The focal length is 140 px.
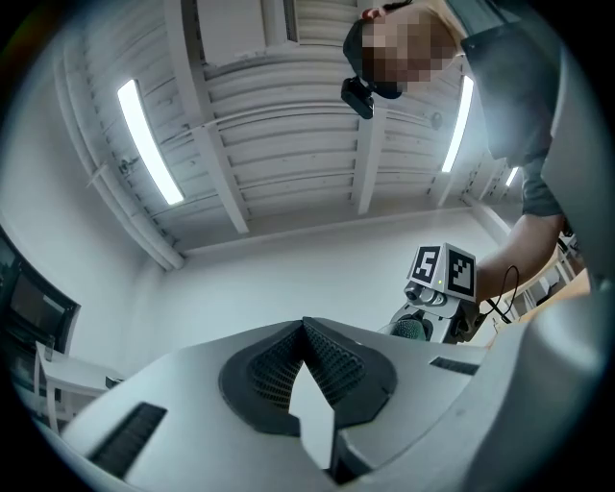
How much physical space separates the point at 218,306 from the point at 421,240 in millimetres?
2543

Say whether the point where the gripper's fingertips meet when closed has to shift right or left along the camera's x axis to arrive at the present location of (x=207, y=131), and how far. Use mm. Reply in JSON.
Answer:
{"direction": "left", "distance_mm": 822}

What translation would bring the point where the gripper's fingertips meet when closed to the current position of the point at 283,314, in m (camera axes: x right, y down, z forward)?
(-0.208, 0.605, 1.132)

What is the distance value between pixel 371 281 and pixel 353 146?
1475 mm

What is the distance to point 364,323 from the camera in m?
1.12

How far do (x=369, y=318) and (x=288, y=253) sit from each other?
109.6 centimetres

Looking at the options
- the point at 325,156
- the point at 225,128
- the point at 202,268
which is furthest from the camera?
the point at 202,268

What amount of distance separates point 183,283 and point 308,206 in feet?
6.48

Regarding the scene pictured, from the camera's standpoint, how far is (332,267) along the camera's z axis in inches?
59.92

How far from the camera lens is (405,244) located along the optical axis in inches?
63.16

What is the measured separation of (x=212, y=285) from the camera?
4.901ft

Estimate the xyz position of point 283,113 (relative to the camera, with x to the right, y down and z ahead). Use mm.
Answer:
(-204, -1210, 1085)

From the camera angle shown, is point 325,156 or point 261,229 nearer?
point 325,156

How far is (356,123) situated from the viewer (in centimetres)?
122.2

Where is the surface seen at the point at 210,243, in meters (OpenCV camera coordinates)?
(-1.256, 0.008, 1.725)

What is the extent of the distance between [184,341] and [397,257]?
2.48 metres

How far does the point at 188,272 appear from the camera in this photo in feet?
5.42

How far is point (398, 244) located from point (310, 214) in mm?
1187

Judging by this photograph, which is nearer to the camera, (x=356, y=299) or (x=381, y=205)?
(x=356, y=299)

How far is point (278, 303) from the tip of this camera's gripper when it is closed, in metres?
1.35

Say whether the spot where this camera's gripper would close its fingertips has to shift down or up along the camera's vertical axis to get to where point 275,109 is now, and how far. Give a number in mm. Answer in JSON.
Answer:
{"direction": "up", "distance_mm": 1287}

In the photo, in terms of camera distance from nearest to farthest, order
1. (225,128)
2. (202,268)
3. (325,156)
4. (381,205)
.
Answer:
(225,128) < (325,156) < (202,268) < (381,205)

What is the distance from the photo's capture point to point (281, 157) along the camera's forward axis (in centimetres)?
138.2

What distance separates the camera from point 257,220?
1.88m

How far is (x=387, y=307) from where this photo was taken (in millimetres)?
1171

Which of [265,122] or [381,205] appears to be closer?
[265,122]

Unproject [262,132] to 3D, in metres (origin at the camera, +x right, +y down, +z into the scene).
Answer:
(-0.412, -1.068, 1.167)
